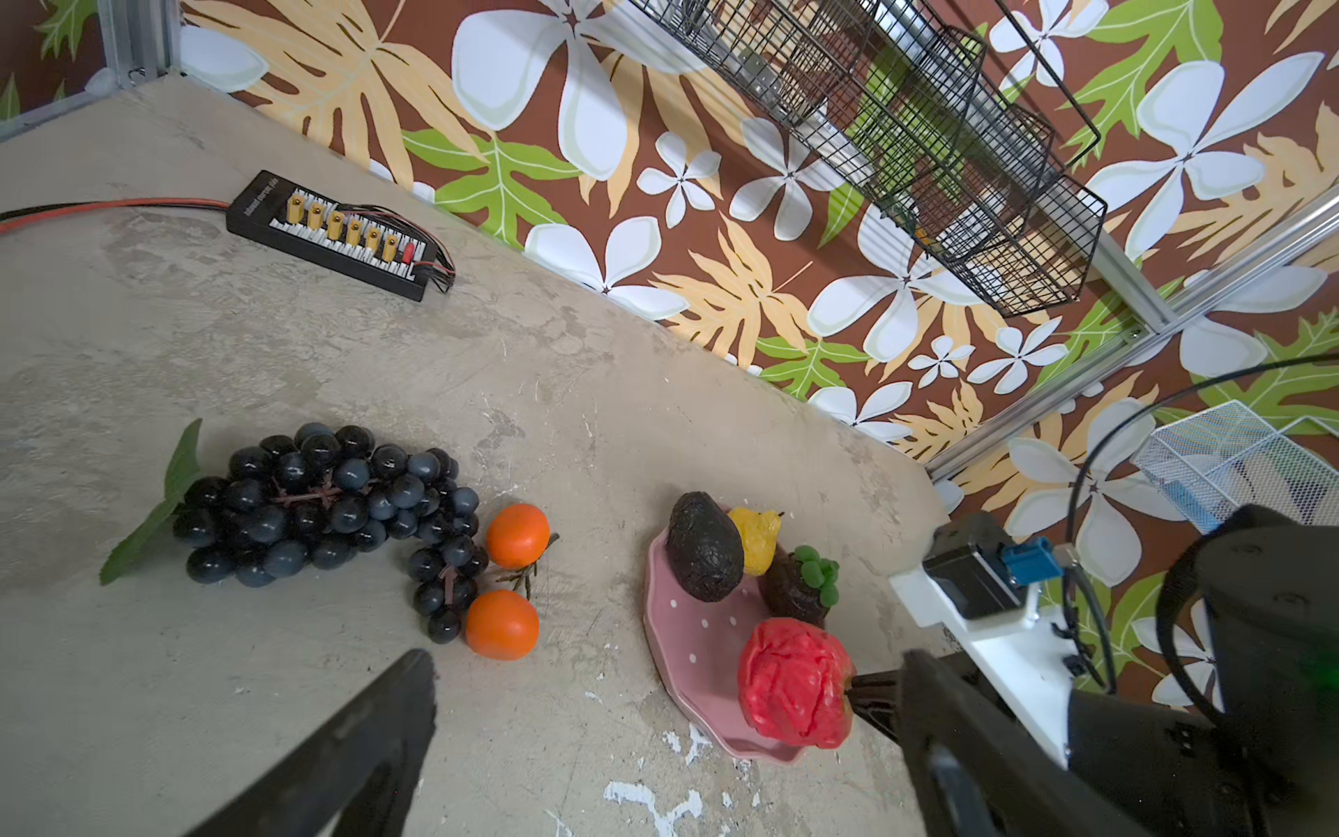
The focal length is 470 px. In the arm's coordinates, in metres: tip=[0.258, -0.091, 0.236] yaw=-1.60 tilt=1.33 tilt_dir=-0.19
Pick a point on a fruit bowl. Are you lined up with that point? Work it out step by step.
Fruit bowl: at (699, 635)
Going straight down, the gripper lands: below the image
Gap right in the image ≈ 0.173 m
Gap up in the image ≈ 0.126 m
Image right, in the arm's axes = (cos(yaw), sin(yaw)) = (cos(-1.60), sin(-1.60)) = (-0.029, -1.000)
Image up, in the arm's axes = (-sin(yaw), cos(yaw)) = (1.000, -0.029)
Move = gap right × image right + gap up × image up = 0.173 × (-0.029, -1.000) + 0.126 × (1.000, -0.029) = (0.121, -0.177) m
New position = tip + move = (0.258, -0.091) + (0.121, -0.177) = (0.379, -0.268) m
Distance to move = √(0.121² + (-0.177)²) = 0.214 m
Lined up (within 0.02 m)? 0.214 ≥ 0.02, so no
